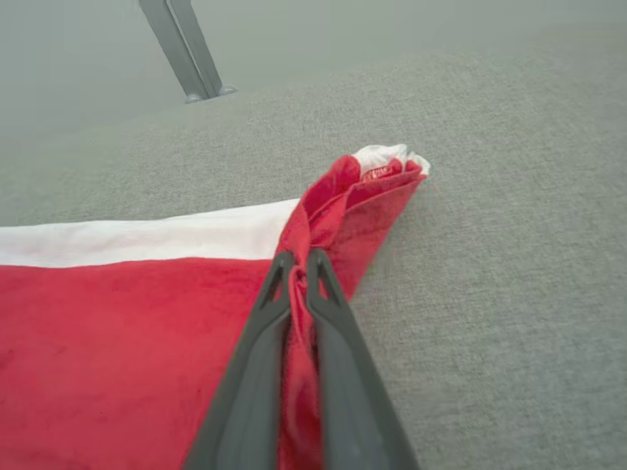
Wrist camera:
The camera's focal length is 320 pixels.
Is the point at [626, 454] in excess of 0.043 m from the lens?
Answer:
yep
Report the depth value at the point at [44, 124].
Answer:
The camera is 0.600 m from the point at [44, 124].
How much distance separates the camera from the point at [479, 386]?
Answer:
It's 0.126 m away.
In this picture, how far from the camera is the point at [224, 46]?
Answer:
Looks like 0.526 m.
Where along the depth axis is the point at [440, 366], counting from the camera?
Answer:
It's roughly 0.132 m from the lens.
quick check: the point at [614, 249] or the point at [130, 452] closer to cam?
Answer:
The point at [130, 452] is closest.
